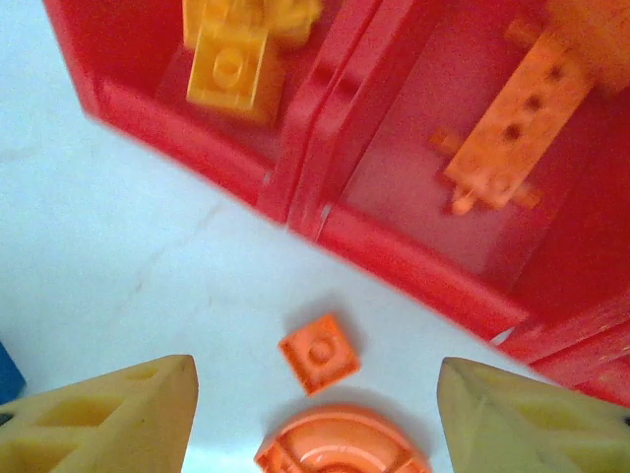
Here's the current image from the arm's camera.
Pushing the small red-orange square lego at [320, 353] away from the red-orange brick at [507, 128]: left or right, camera view?
left

Which side edge of the image is the red tray at [413, 266] not close to, right or left?
left

With x increasing rightward in the image, would sorting the list [the small red-orange square lego at [320, 353], the red-orange brick at [507, 128]] by ascending x leave it unchanged?
yes

Counting pixel rows from the top of the image, which of the red-orange brick at [507, 128] or the small red-orange square lego at [320, 353] has the higher row index?
the small red-orange square lego

